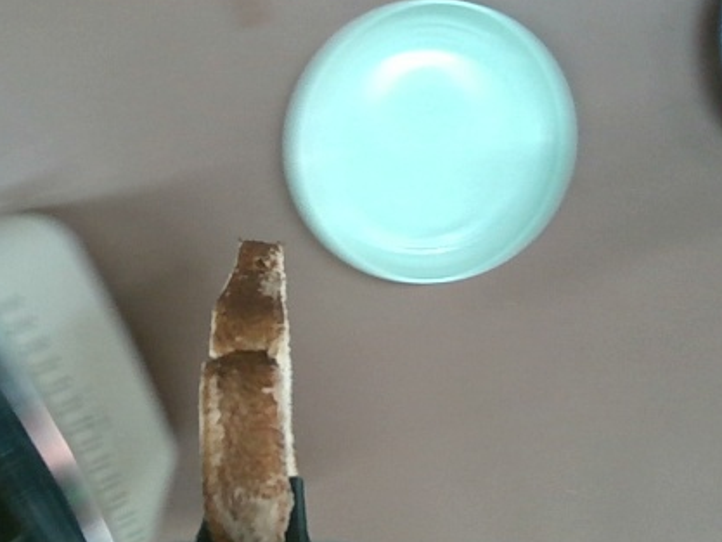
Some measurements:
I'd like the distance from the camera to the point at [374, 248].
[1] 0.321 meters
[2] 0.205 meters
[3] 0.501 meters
[3] 0.501 meters
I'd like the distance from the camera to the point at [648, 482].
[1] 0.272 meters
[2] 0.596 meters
[2] 0.596 meters
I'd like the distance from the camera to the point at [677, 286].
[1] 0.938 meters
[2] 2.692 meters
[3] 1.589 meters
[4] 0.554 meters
[4] 0.554 meters
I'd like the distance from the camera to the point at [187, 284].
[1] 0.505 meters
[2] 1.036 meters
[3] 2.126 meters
[1] 0.505 meters
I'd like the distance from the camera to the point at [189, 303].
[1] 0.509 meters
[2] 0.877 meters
[1] 0.509 meters
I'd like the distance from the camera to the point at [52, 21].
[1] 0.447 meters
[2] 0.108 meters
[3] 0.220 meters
[1] 0.447 meters
